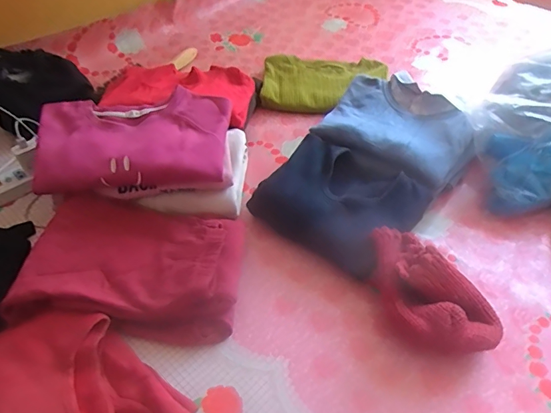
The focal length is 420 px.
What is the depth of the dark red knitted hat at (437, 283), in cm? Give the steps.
Endpoints: (374, 230), (492, 349)
Real span ≈ 26.4 cm
Apparent span = √((492 - 374)² + (349 - 230)²) = 168 px
Distance = focal length · real span / apparent span = 420 · 26.4 / 168 = 66.0 cm
